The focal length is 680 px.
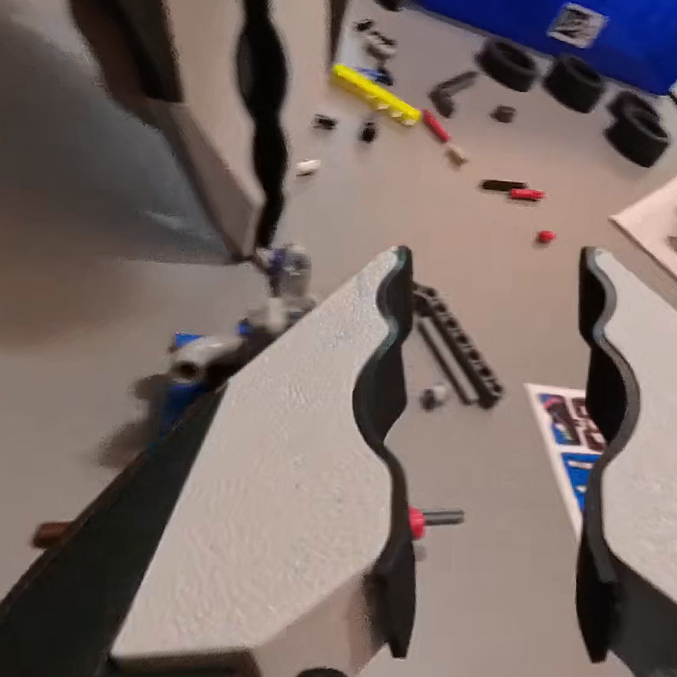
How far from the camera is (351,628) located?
0.238 ft

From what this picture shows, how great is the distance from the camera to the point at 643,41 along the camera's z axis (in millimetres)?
520

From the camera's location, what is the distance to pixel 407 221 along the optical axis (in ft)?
1.013

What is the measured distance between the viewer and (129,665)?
0.069 metres

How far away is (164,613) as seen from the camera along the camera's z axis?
0.237 ft
